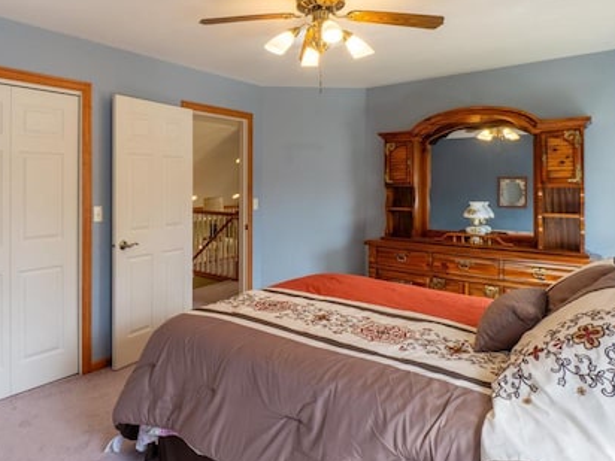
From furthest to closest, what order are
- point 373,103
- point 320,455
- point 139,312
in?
point 373,103 → point 139,312 → point 320,455

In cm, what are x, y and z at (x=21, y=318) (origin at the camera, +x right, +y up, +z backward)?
(-183, -56, -271)

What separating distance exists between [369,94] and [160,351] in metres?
3.42

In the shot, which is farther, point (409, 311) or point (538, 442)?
point (409, 311)

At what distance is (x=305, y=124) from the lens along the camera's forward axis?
14.7 feet

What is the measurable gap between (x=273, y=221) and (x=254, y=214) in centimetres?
22

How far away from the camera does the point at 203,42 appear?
304cm

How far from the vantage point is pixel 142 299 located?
10.7 ft

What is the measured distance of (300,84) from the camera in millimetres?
4339

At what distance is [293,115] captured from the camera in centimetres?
445

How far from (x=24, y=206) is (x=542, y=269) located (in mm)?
3562

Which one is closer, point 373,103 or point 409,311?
point 409,311

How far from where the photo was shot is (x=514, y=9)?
264 centimetres

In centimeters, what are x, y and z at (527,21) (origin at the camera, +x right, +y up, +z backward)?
(131, 126, -284)

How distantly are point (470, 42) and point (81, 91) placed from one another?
2689mm

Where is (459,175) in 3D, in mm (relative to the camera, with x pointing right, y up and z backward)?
(1282, 483, -4053)

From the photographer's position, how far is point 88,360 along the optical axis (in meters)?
3.07

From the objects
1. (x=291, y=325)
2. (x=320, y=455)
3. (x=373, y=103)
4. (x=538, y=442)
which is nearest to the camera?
(x=538, y=442)

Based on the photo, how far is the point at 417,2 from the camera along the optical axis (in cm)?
247

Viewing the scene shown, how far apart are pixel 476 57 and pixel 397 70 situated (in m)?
0.63

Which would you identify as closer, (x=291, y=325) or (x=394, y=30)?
(x=291, y=325)

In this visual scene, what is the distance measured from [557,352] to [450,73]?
326 cm

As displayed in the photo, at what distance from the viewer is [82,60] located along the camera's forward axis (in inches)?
114
